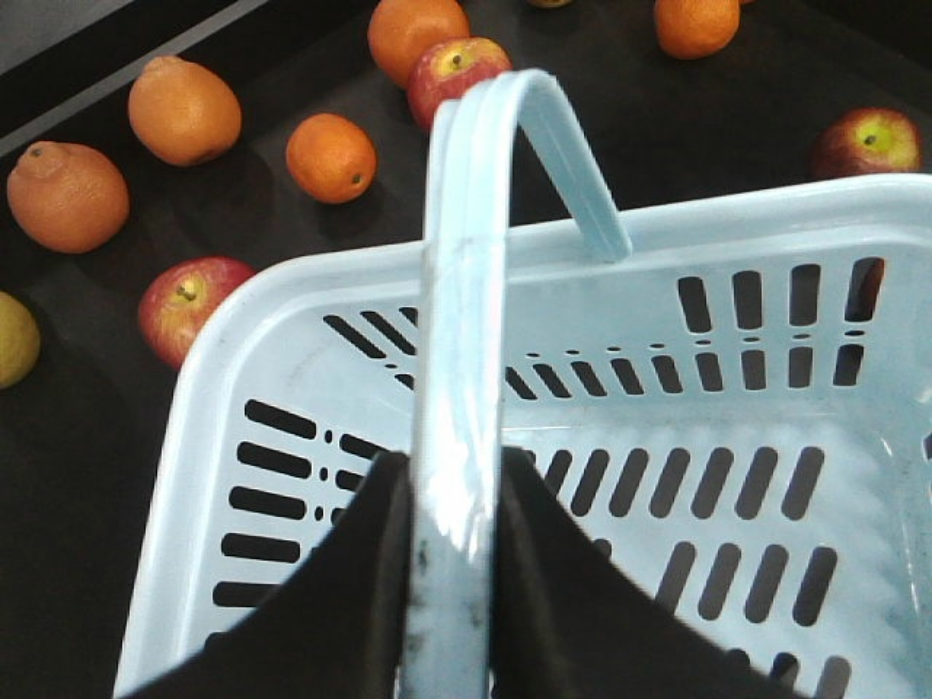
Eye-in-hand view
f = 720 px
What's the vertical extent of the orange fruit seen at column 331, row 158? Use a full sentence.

As it sits, the orange fruit seen at column 331, row 158 is 6.6 cm tall.

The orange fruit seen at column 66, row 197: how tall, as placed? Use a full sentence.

As it sits, the orange fruit seen at column 66, row 197 is 8.9 cm tall.

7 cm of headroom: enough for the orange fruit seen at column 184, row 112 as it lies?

No.

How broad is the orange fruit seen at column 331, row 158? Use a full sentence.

The true width of the orange fruit seen at column 331, row 158 is 7.4 cm.

